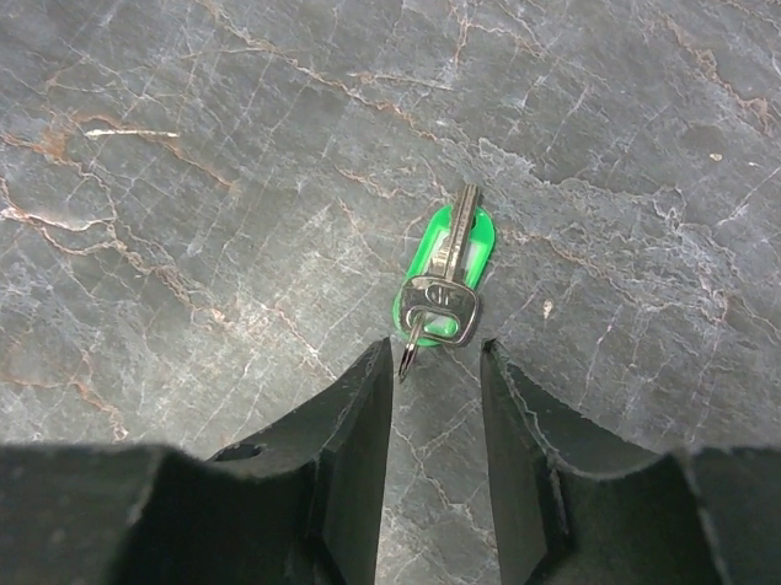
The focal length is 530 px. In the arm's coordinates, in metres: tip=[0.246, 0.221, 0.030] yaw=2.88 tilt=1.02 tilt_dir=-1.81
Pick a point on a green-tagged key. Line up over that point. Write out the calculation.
Green-tagged key: pixel (438, 301)
Where the gripper would land: (439, 353)
Gap right in the picture ≈ 0.001 m
Gap up in the picture ≈ 0.017 m
Picture right, in the arm's axes = (cos(yaw), sin(yaw)) = (cos(2.88), sin(2.88)) = (-0.966, 0.259)
Picture up, in the arm's axes = (-sin(yaw), cos(yaw)) = (-0.259, -0.966)
Move = gap right × picture right + gap up × picture up = 0.001 × (-0.966, 0.259) + 0.017 × (-0.259, -0.966) = (-0.005, -0.016) m
Goal = tip + move = (0.246, 0.221) + (-0.005, -0.016) = (0.241, 0.205) m
Length of the move = √((-0.005)² + (-0.016)²) = 0.017 m
Already lined up (within 0.02 m)? 0.017 < 0.02, so yes
